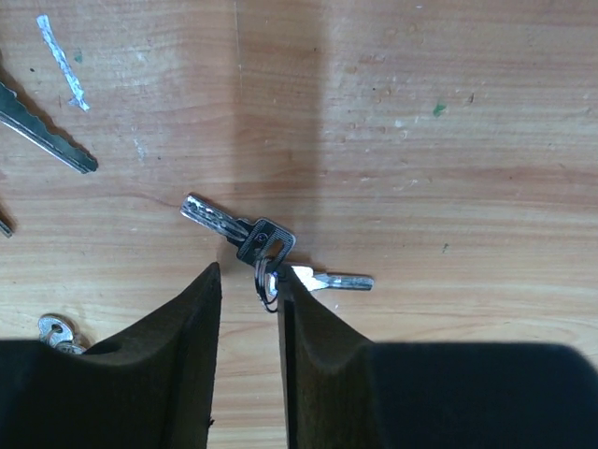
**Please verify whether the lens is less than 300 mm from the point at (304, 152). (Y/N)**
Y

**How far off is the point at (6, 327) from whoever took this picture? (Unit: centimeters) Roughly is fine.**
Approximately 16 cm

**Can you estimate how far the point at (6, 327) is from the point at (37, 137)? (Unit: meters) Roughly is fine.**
Approximately 0.10 m

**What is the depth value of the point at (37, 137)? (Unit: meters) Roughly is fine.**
Approximately 0.11 m

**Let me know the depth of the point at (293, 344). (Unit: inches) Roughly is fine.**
Approximately 3 in

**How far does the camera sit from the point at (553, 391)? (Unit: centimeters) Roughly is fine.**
Approximately 3 cm

